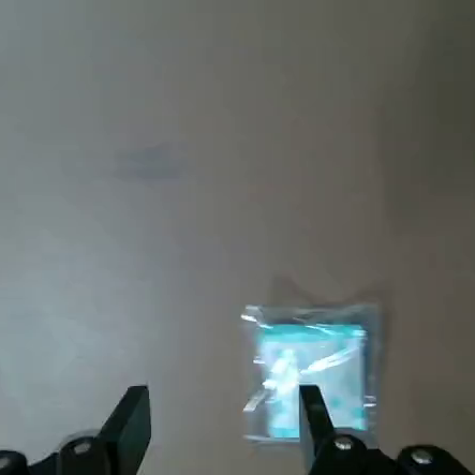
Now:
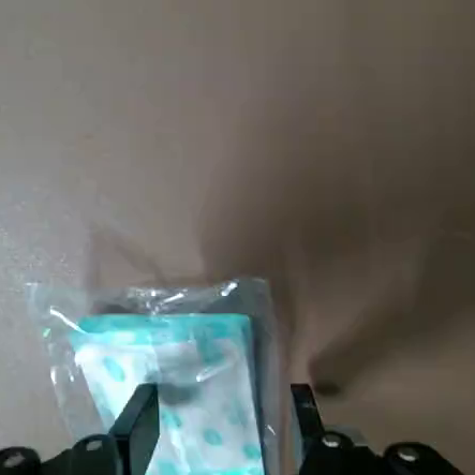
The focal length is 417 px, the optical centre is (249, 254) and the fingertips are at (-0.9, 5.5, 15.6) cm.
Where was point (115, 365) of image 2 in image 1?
[282, 353]
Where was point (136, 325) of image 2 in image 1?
[297, 330]
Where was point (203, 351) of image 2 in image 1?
[334, 346]
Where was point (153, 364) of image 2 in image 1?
[304, 353]
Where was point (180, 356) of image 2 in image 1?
[320, 349]
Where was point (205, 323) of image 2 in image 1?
[336, 330]
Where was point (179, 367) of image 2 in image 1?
[319, 356]
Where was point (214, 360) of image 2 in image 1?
[340, 353]
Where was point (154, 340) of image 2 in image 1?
[306, 339]
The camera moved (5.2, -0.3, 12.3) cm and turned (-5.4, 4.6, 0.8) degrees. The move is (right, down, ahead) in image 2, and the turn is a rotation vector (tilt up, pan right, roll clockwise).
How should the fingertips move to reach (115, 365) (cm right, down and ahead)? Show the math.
In image 1: (282, 353)
Lens distortion: small
With the camera's turn undone = (282, 353) rotated by (5.4, -4.6, -0.8) degrees = (249, 312)
Shift in x = 249 - 115 = 134 px
Pixels from centre = 249 - 249 = 0 px
Depth = (focal length * move right - pixels from centre * move ahead) / shift = (417 * 5.2 - 0 * 12.3) / 134 = (2168.4 - 0) / 134 = 2168.4 / 134 = 16.2 cm
Right of the camera = (x - centre x) * depth / focal length = (115 - 249) * 16.2 / 417 = -5.2 cm
Down from the camera = (y - centre y) * depth / focal length = (365 - 254) * 16.2 / 417 = 4.3 cm
From the fingertips = (right, down, depth) - fingertips = (-5.2, 4.3, 16.2) - (-0.9, 5.5, 15.6) = (-4.3, -1.2, 0.6) cm
Would closing now pinch that exact spot? maybe
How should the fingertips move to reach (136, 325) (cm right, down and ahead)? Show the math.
In image 1: (297, 330)
Lens distortion: small
With the camera's turn undone = (297, 330) rotated by (5.4, -4.6, -0.8) degrees = (264, 289)
Shift in x = 264 - 136 = 128 px
Pixels from centre = 264 - 249 = 15 px
Depth = (focal length * move right - pixels from centre * move ahead) / shift = (417 * 5.2 - 15 * 12.3) / 128 = (2168.4 - 184.5) / 128 = 1983.9 / 128 = 15.5 cm
Right of the camera = (x - centre x) * depth / focal length = (136 - 249) * 15.5 / 417 = -4.2 cm
Down from the camera = (y - centre y) * depth / focal length = (325 - 254) * 15.5 / 417 = 2.6 cm
From the fingertips = (right, down, depth) - fingertips = (-4.2, 2.6, 15.5) - (-0.9, 5.5, 15.6) = (-3.3, -2.9, -0.1) cm
Would closing now pinch that exact spot? no
